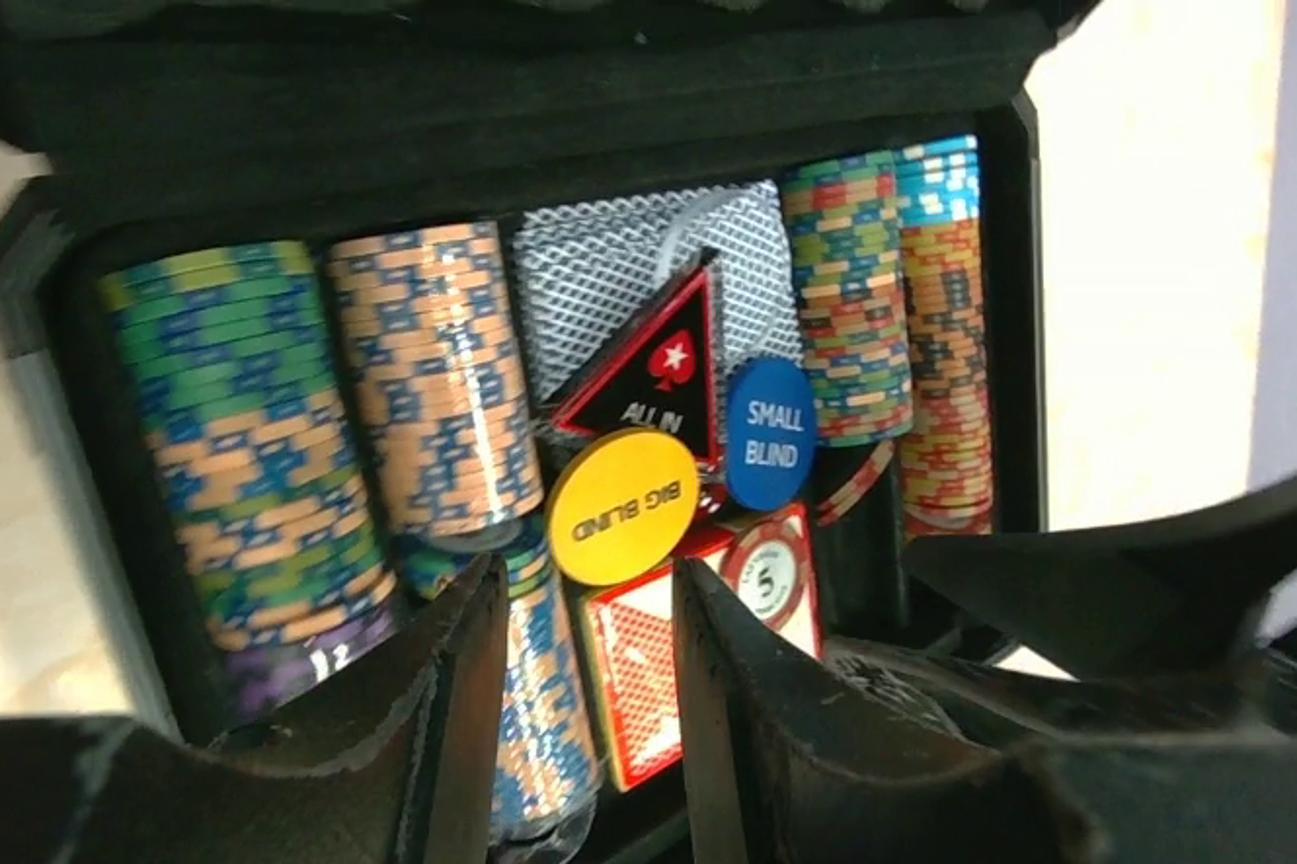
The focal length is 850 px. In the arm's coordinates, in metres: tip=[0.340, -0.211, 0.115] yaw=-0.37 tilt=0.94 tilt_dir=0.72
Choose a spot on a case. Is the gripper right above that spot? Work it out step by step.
Case: pixel (314, 121)
Where the gripper would land: (464, 538)
Offset right in the picture ≈ -0.038 m
Offset up in the picture ≈ 0.081 m
Picture right, in the arm's axes = (cos(yaw), sin(yaw)) = (cos(-0.37), sin(-0.37)) = (0.932, -0.362)
Picture up, in the arm's axes = (-sin(yaw), cos(yaw)) = (0.362, 0.932)
Move = offset right × picture right + offset up × picture up = -0.038 × (0.932, -0.362) + 0.081 × (0.362, 0.932) = (-0.006, 0.089) m
Target = tip + move = (0.340, -0.211) + (-0.006, 0.089) = (0.334, -0.122) m
Distance to move = √((-0.006)² + 0.089²) = 0.089 m
Lined up (within 0.02 m)? 0.089 ≥ 0.02, so no
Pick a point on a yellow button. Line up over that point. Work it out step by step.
Yellow button: pixel (628, 486)
Where the gripper would land: (464, 538)
Offset right in the picture ≈ 0.053 m
Offset up in the picture ≈ 0.009 m
Picture right, in the arm's axes = (cos(yaw), sin(yaw)) = (cos(-0.37), sin(-0.37)) = (0.932, -0.362)
Picture up, in the arm's axes = (-sin(yaw), cos(yaw)) = (0.362, 0.932)
Move = offset right × picture right + offset up × picture up = 0.053 × (0.932, -0.362) + 0.009 × (0.362, 0.932) = (0.053, -0.011) m
Target = tip + move = (0.340, -0.211) + (0.053, -0.011) = (0.393, -0.222) m
Distance to move = √(0.053² + (-0.011)²) = 0.054 m
Lined up to begin with (within 0.02 m)? 0.054 ≥ 0.02, so no
